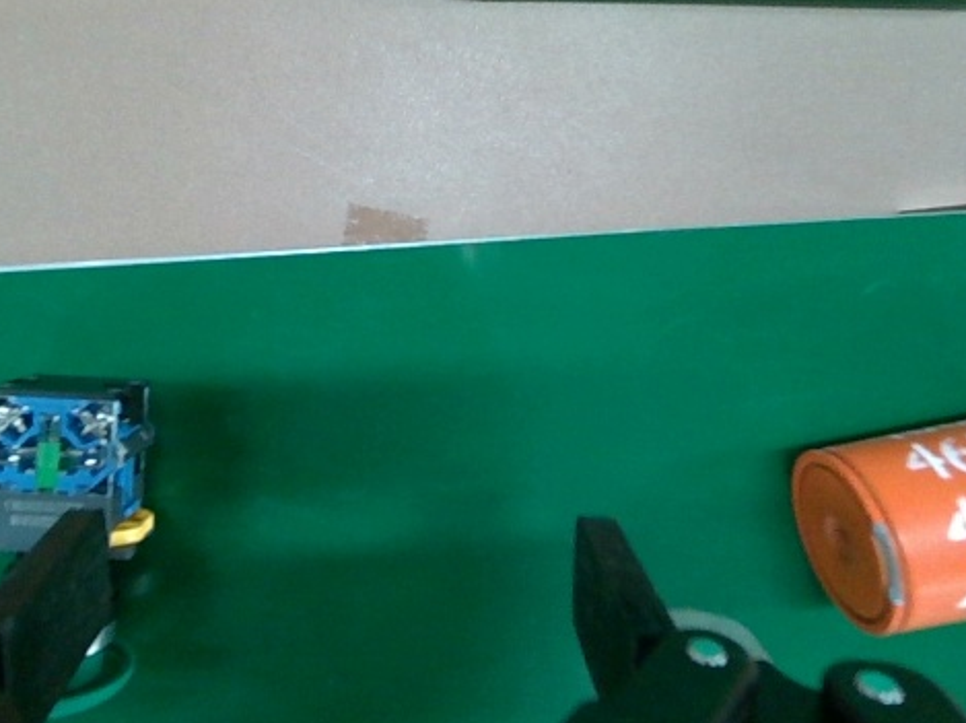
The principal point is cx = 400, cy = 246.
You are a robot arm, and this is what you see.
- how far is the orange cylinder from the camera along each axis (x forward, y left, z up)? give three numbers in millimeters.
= (187, -124, -66)
